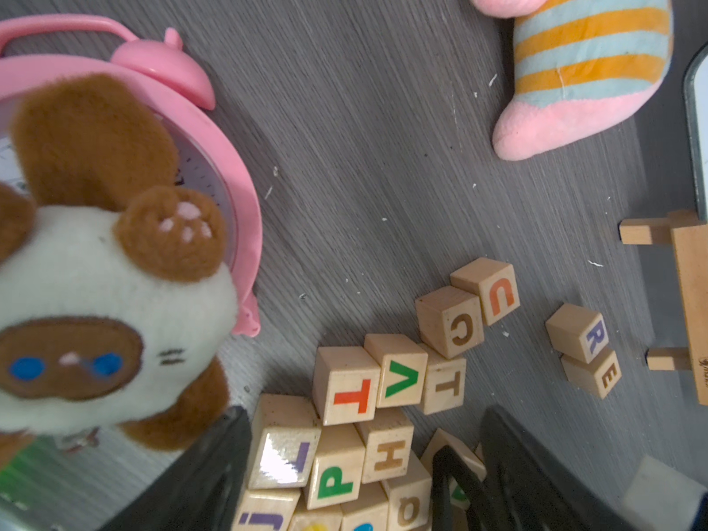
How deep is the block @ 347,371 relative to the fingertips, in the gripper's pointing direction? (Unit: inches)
1.9
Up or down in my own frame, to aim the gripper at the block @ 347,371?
down
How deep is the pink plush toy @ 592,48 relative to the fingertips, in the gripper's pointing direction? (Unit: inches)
4.3
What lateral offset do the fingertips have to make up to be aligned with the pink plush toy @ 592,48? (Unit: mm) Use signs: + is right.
+115
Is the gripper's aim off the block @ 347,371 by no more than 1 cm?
No
